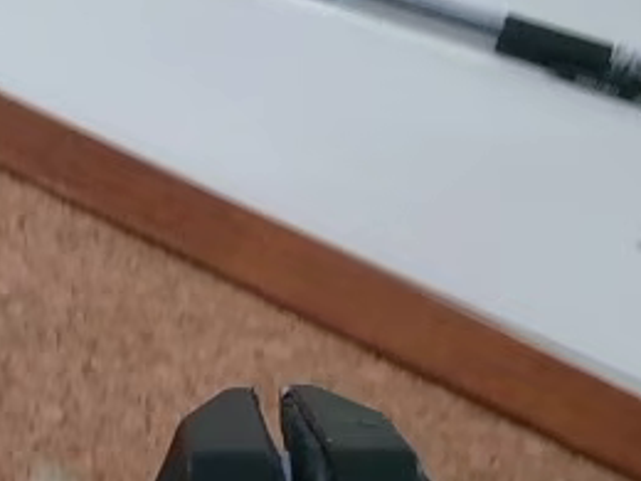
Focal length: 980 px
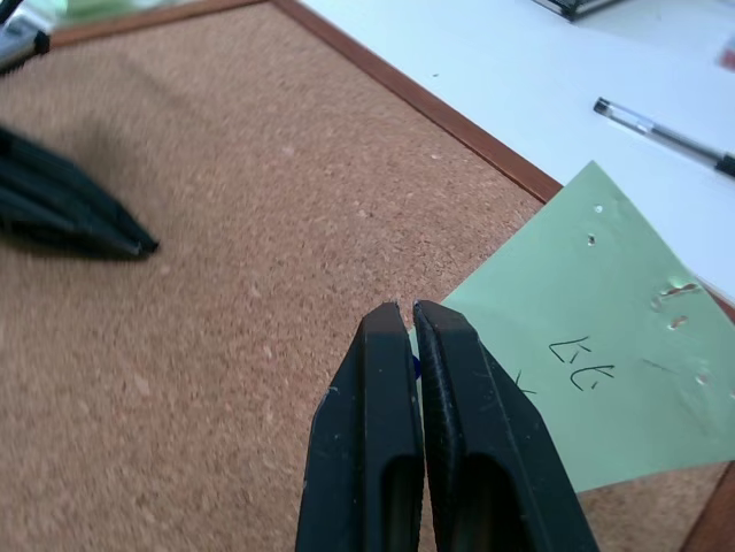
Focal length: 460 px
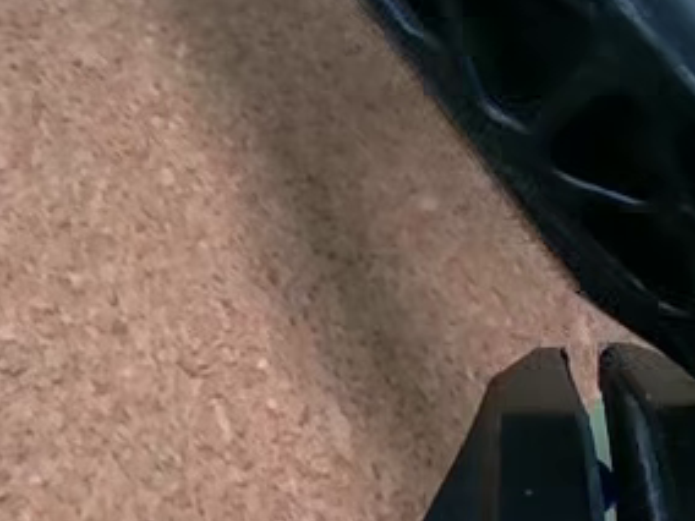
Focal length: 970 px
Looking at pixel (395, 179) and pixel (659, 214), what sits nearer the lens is pixel (659, 214).
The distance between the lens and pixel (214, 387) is fifteen centimetres.
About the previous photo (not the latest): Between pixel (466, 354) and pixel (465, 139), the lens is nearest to pixel (466, 354).
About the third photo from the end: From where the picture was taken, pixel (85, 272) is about sixteen centimetres away.
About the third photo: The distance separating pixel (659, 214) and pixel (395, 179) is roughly ten centimetres.
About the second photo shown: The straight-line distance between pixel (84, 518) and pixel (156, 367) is five centimetres.
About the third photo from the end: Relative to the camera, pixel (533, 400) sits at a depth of seventeen centimetres.
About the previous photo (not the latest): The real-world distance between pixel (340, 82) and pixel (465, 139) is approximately eight centimetres.
